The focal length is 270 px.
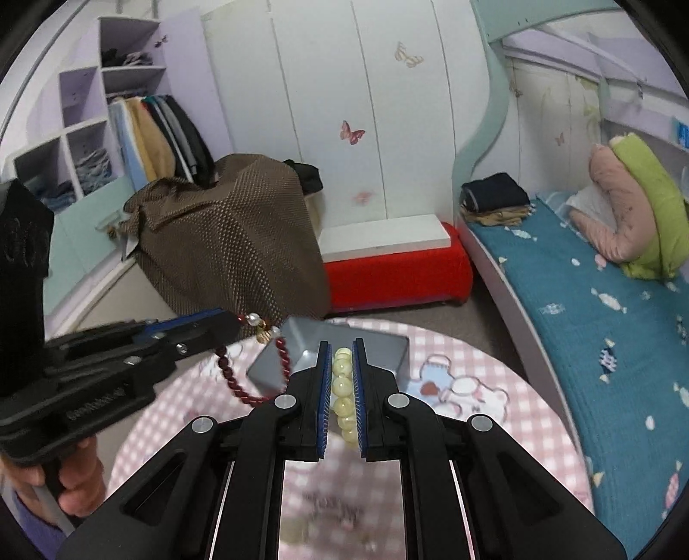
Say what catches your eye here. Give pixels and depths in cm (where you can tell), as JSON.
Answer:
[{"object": "pale yellow bracelet", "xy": [342, 388]}, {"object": "round counter", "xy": [535, 430], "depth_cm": 18.6}]

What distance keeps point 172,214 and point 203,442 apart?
829 mm

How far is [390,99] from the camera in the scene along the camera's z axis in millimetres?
1049

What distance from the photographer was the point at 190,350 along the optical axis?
0.112m

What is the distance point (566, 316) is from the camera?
0.588 meters

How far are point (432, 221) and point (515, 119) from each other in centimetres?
78.7

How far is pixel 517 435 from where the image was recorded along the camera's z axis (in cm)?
19.1

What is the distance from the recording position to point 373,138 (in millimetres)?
1183

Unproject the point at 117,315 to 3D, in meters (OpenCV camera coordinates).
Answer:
(-0.721, 0.092, 0.642)

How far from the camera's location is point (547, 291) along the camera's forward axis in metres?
0.689

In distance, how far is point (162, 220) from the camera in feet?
2.286

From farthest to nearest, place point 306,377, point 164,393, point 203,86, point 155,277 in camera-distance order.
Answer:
point 203,86
point 155,277
point 164,393
point 306,377

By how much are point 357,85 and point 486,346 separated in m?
1.390

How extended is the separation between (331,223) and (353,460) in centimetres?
137.1

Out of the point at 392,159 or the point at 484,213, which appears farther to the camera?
the point at 392,159

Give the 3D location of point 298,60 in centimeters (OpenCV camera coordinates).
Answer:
(-19.8, -111.4, 94.7)

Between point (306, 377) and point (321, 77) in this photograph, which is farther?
point (321, 77)

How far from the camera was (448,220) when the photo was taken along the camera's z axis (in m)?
1.407
